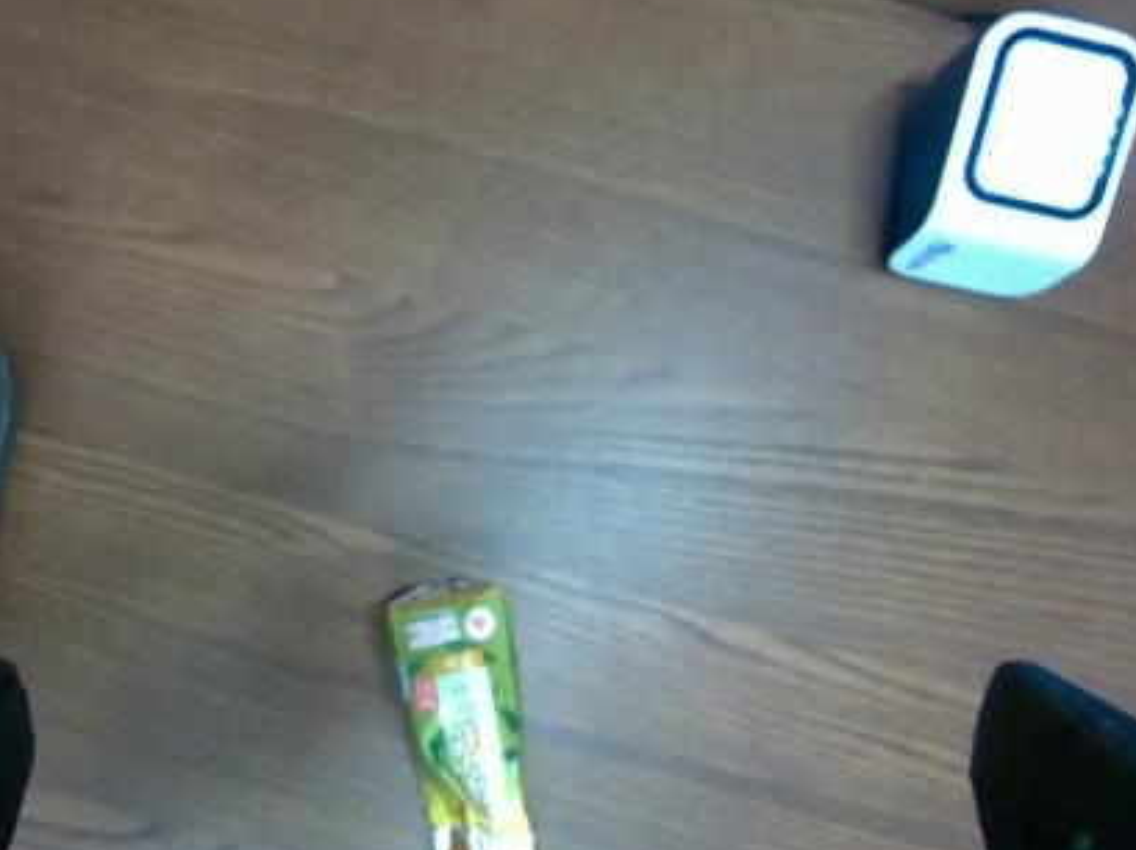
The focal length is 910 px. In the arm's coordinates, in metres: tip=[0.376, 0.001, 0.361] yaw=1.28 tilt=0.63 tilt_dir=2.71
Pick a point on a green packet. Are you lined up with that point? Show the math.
Green packet: pixel (443, 615)
Spot straight below the gripper: (406, 581)
Offset right in the picture ≈ 0.017 m
Offset up in the picture ≈ -0.014 m
Picture right, in the arm's axes = (cos(yaw), sin(yaw)) = (cos(1.28), sin(1.28)) = (0.287, 0.958)
Picture up, in the arm's axes = (-sin(yaw), cos(yaw)) = (-0.958, 0.287)
Move = offset right · picture right + offset up · picture up = 0.017 · (0.287, 0.958) + (-0.014) · (-0.958, 0.287) = (0.018, 0.012) m
Goal = tip + move = (0.376, 0.001) + (0.018, 0.012) = (0.394, 0.013) m
Length of the move = √(0.018² + 0.012²) = 0.022 m
Lined up (within 0.02 m)? 0.022 ≥ 0.02, so no
